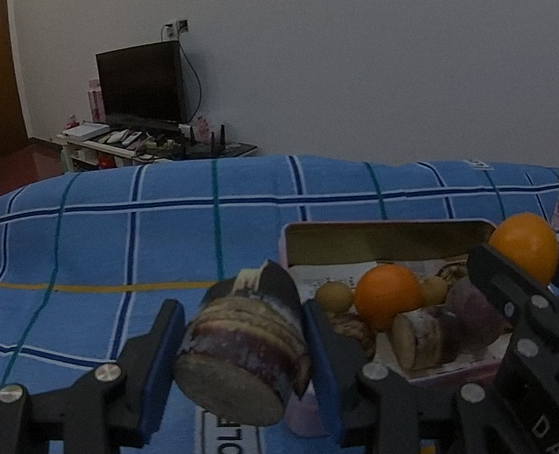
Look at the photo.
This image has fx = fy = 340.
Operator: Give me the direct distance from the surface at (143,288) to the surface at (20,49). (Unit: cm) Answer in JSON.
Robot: {"estimate_cm": 443.3}
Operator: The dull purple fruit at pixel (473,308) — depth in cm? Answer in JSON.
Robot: {"estimate_cm": 18.8}
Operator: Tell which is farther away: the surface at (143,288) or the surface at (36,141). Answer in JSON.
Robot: {"estimate": "surface at (36,141)"}
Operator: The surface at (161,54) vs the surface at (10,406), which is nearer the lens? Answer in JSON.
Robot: {"estimate": "surface at (10,406)"}
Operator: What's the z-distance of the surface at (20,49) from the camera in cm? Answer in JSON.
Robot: {"estimate_cm": 272.1}
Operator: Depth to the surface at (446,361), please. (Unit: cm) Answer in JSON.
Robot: {"estimate_cm": 18.1}
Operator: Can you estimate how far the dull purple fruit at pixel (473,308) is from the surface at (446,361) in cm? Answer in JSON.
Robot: {"estimate_cm": 3.8}
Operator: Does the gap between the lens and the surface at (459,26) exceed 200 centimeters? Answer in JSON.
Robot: {"estimate": false}
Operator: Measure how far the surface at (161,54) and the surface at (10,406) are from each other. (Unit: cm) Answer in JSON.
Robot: {"estimate_cm": 179.9}
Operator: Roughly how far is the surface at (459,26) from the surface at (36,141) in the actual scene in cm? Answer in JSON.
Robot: {"estimate_cm": 437.3}
